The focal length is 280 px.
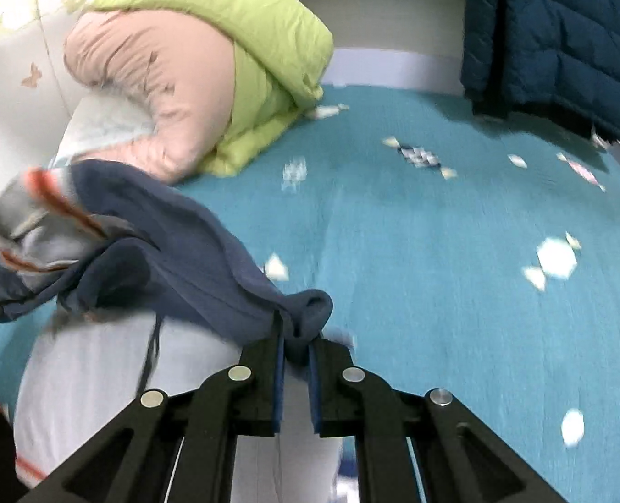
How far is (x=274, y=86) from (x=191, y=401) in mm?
596

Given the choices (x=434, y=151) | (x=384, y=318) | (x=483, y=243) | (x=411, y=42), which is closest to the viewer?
(x=384, y=318)

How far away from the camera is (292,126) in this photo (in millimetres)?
661

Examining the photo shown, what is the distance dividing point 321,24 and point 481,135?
484 mm

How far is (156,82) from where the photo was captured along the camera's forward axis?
0.384 meters

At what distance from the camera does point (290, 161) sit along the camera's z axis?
551 millimetres

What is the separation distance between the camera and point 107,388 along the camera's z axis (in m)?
0.246

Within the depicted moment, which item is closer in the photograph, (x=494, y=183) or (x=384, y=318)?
(x=384, y=318)

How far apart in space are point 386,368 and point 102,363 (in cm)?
34.1

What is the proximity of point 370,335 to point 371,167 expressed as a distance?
333mm

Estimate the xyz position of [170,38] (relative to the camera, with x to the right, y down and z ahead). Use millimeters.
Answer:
(-244, -386, 354)

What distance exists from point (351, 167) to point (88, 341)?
0.528m

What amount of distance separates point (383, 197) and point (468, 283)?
0.200 metres

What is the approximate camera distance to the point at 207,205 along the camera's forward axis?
48.2cm

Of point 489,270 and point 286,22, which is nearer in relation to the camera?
point 489,270

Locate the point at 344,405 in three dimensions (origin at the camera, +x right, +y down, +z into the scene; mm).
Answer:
(10, 43, 70)

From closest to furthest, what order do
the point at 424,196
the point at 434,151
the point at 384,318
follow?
the point at 384,318 < the point at 424,196 < the point at 434,151

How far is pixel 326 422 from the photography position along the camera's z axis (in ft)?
0.213

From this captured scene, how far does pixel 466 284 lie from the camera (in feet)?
1.083

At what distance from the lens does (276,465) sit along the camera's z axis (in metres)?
0.205

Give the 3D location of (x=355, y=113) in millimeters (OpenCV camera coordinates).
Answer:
(126, -366, 684)

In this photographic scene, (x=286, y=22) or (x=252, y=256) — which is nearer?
(x=252, y=256)

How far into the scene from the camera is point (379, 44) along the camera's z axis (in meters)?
0.728
